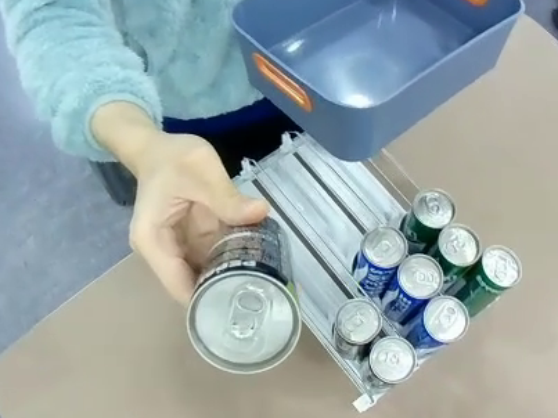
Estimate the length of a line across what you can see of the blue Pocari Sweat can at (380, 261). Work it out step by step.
Physical size ≈ 4.5 cm
Edges: (360, 251), (396, 269)
Apparent size = √((396 − 360)² + (269 − 251)²) = 40 px
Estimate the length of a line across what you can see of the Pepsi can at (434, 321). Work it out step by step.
Physical size ≈ 4.7 cm
Edges: (425, 308), (451, 342)
Apparent size = √((451 − 425)² + (342 − 308)²) = 43 px
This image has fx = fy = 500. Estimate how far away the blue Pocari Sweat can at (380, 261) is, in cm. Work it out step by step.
Distance from the camera = focal length × physical size ÷ apparent size = 500 × 4.5 ÷ 40 = 56.2 cm
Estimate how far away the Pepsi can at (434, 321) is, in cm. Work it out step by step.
Distance from the camera = focal length × physical size ÷ apparent size = 500 × 4.7 ÷ 43 = 54.7 cm
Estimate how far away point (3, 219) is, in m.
1.75
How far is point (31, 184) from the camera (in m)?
1.79
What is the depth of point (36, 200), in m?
1.77
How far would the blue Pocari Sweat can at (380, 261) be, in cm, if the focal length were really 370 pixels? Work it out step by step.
Distance from the camera = focal length × physical size ÷ apparent size = 370 × 4.5 ÷ 40 = 41.6 cm
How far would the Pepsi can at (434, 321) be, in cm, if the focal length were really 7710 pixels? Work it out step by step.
Distance from the camera = focal length × physical size ÷ apparent size = 7710 × 4.7 ÷ 43 = 842.7 cm
